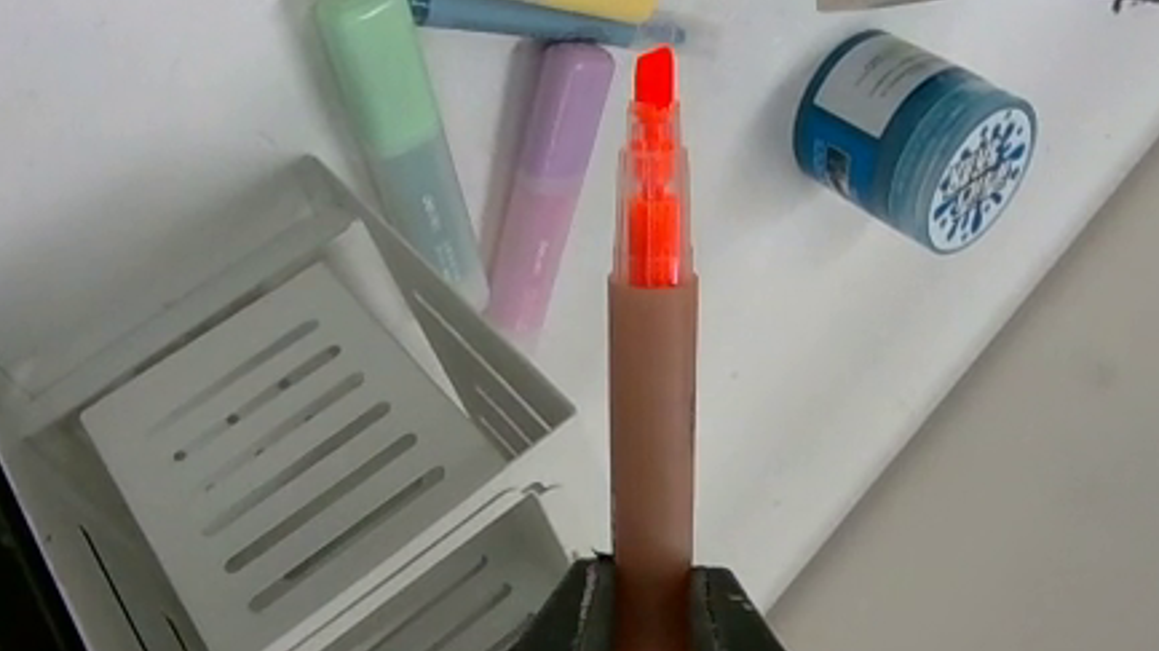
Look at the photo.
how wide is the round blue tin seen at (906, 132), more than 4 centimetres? Yes.
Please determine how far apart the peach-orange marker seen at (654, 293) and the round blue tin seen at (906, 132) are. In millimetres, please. Approximately 291 millimetres.
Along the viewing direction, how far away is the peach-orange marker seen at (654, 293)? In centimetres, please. Approximately 12.4 centimetres.
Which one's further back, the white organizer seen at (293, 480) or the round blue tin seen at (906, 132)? The round blue tin.
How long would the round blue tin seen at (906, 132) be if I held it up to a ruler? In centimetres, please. Approximately 9.1 centimetres.
